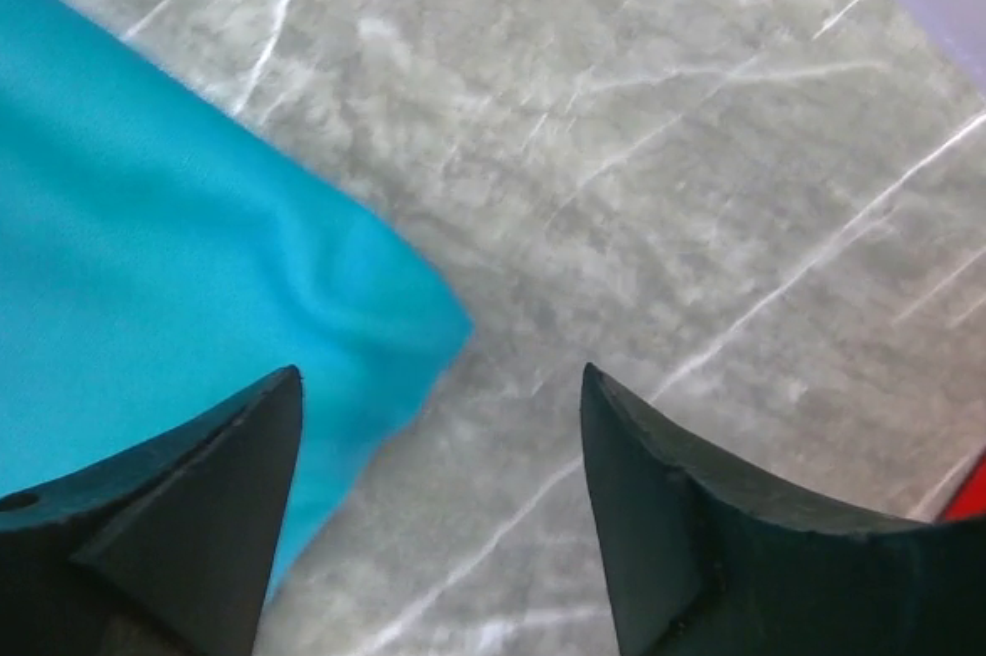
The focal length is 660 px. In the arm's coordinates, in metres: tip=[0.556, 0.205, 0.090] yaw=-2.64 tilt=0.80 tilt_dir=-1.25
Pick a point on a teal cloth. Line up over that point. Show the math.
Teal cloth: at (121, 259)
Going straight down, the gripper lands at: (415, 349)
Offset right in the picture ≈ -0.080 m
Offset up in the picture ≈ 0.028 m
Picture right, in the arm's axes = (cos(yaw), sin(yaw)) = (cos(-2.64), sin(-2.64)) = (-0.877, -0.481)
Picture up, in the arm's axes = (-sin(yaw), cos(yaw)) = (0.481, -0.877)
Move = offset right × picture right + offset up × picture up = -0.080 × (-0.877, -0.481) + 0.028 × (0.481, -0.877) = (0.084, 0.014) m
Target = tip + move = (0.556, 0.205) + (0.084, 0.014) = (0.640, 0.219) m
Distance to move = √(0.084² + 0.014²) = 0.085 m
Lined up before moving (within 0.02 m)? 0.085 ≥ 0.02, so no
